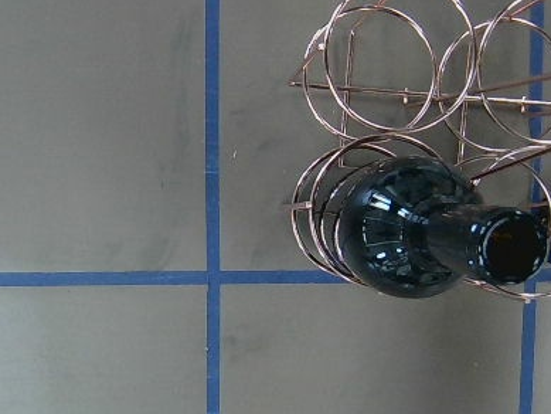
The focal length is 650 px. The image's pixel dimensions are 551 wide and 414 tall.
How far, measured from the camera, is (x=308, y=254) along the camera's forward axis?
462 millimetres

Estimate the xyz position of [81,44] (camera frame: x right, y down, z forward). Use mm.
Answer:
(-138, -115, 464)

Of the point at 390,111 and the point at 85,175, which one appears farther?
the point at 390,111

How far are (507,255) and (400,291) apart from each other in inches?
3.73

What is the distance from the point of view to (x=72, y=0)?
0.463 metres

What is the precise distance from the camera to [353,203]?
0.332 m

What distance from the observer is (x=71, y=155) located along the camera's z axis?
0.464 m

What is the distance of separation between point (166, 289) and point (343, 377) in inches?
5.83

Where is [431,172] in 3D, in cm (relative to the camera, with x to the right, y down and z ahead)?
(7.4, -1.6, 32.2)

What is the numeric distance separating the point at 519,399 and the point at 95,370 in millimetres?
321

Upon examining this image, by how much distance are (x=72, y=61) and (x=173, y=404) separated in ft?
0.853

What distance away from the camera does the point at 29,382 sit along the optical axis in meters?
0.460

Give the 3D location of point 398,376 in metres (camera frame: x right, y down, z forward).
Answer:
(0.092, 0.128, 0.496)

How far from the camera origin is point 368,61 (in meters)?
0.493

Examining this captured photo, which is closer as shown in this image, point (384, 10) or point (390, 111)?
point (384, 10)

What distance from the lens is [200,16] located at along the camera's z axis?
47.6cm

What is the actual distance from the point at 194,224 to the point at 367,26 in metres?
0.190

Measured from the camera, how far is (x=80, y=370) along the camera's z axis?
18.30 inches

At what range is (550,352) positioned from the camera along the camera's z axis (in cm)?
51.1

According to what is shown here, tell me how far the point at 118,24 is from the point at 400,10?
203 mm
